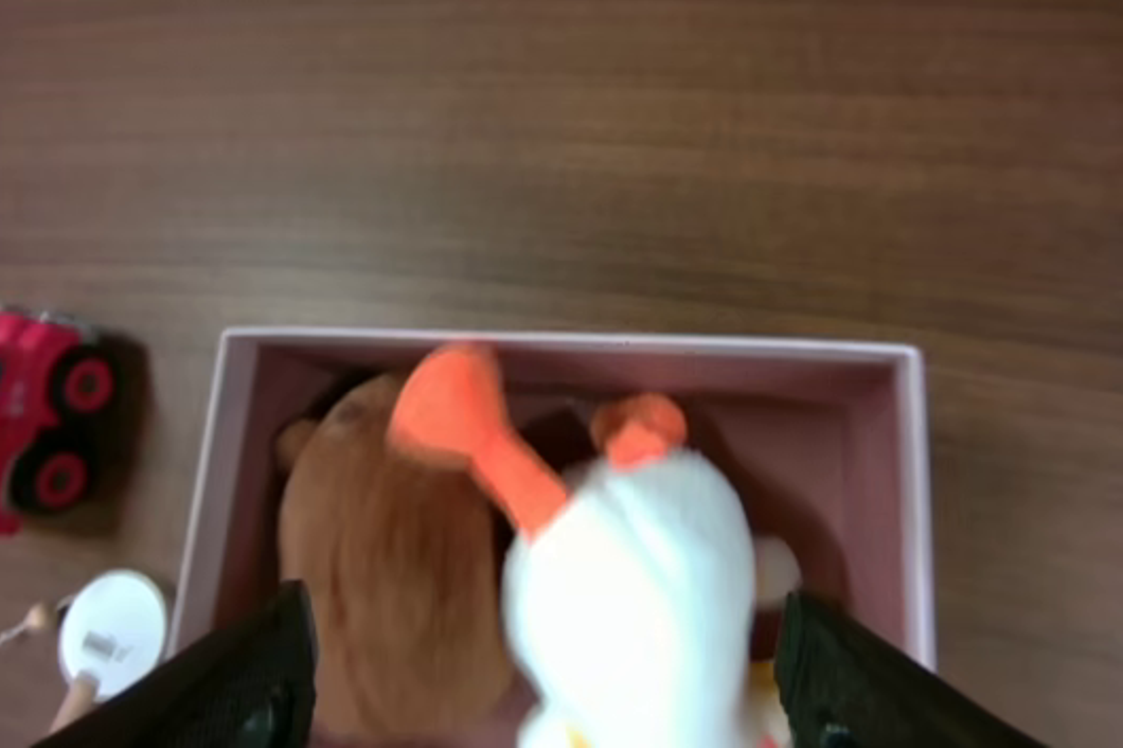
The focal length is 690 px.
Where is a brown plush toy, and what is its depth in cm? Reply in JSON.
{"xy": [384, 518], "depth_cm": 18.4}
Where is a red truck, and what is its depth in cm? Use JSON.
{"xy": [3, 386], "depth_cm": 27.5}
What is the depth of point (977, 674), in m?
0.226
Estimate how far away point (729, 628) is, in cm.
18.3
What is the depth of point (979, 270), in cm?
25.2
